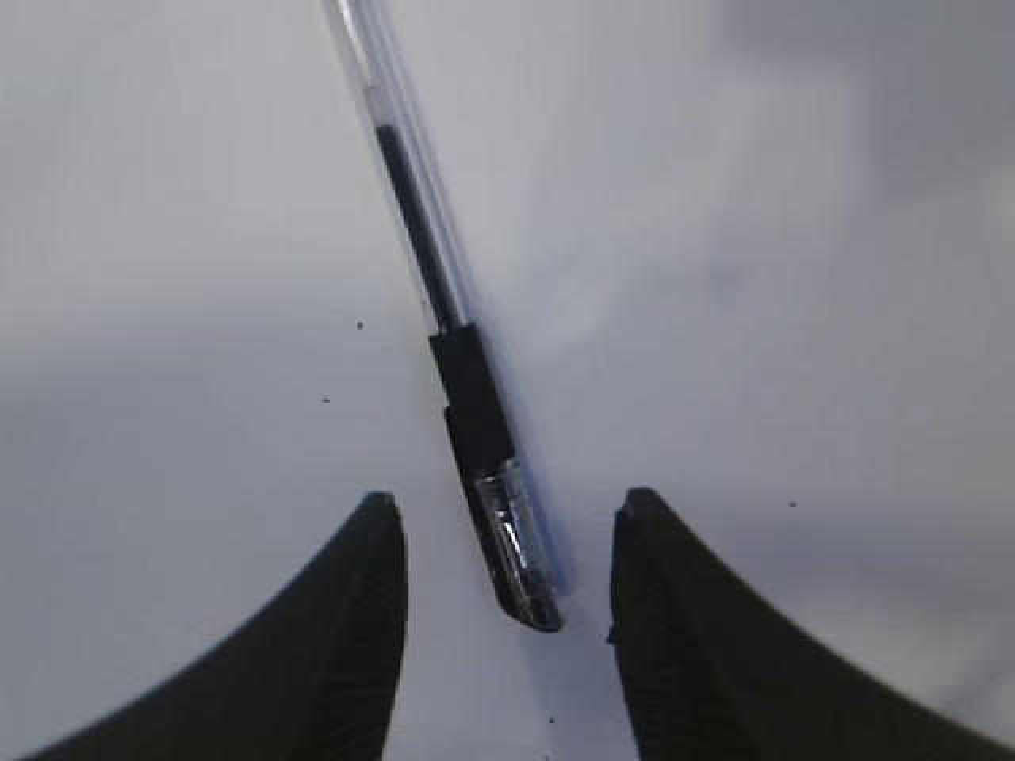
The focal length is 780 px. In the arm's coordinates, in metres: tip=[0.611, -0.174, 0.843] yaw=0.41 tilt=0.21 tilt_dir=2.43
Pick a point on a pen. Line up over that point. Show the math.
Pen: pixel (487, 460)
Where the gripper would land: (519, 416)
Offset right in the image ≈ -0.006 m
Offset up in the image ≈ -0.007 m
Image right, in the arm's axes = (cos(yaw), sin(yaw)) = (cos(0.41), sin(0.41)) = (0.917, 0.399)
Image up, in the arm's axes = (-sin(yaw), cos(yaw)) = (-0.399, 0.917)
Move = offset right · image right + offset up · image up = -0.006 · (0.917, 0.399) + (-0.007) · (-0.399, 0.917) = (-0.003, -0.009) m
New position = tip + move = (0.611, -0.174) + (-0.003, -0.009) = (0.608, -0.183) m
Distance to move = √((-0.003)² + (-0.009)²) = 0.009 m
Lined up before the move (within 0.02 m)? 0.009 < 0.02, so yes
